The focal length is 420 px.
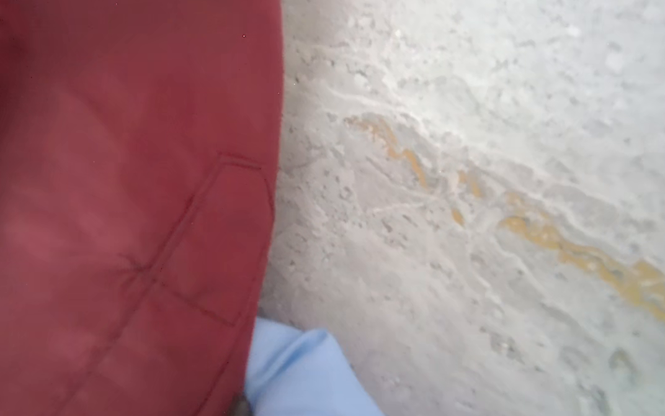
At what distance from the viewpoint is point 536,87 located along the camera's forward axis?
13.3cm

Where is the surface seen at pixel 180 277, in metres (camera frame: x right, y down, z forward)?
(-0.035, 0.015, 0.091)

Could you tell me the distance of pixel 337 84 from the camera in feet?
0.483

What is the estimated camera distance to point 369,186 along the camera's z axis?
0.137 meters

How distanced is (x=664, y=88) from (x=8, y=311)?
0.163 m

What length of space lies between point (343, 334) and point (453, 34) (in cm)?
9.5

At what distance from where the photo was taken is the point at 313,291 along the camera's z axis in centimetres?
13.4

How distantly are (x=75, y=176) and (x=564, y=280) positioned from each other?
119 millimetres

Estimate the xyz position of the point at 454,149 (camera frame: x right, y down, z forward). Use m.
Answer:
(0.035, -0.017, 0.134)

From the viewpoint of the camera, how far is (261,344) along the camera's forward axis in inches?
4.19

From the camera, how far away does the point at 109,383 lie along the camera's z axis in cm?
8.0

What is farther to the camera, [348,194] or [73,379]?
[348,194]

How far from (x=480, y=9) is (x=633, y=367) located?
0.100 meters

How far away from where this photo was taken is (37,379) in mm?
73

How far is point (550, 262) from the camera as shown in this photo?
12.3 cm

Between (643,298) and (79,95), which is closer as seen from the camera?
(79,95)

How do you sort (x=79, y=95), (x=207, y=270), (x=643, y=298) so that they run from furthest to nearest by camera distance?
(x=643, y=298) → (x=207, y=270) → (x=79, y=95)
